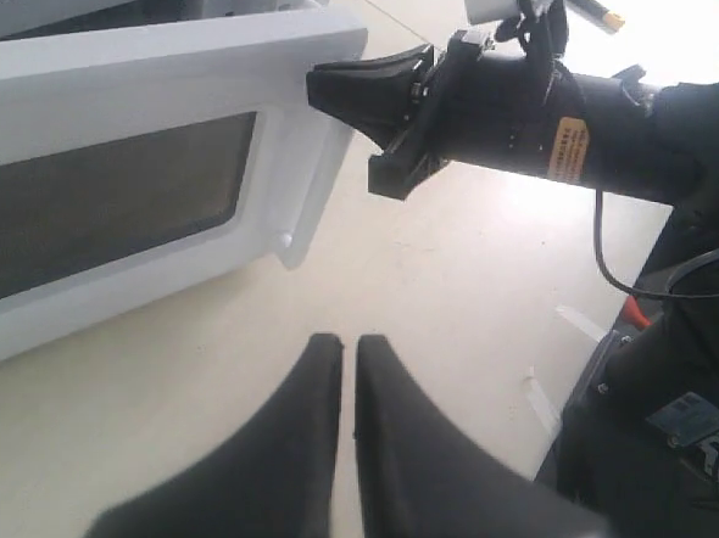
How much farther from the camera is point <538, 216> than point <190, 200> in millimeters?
~318 millimetres
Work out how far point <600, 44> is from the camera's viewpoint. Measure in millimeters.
~1031 millimetres
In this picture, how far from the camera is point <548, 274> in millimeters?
~672 millimetres
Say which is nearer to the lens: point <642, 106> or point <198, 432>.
point <642, 106>
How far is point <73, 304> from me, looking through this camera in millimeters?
~428 millimetres
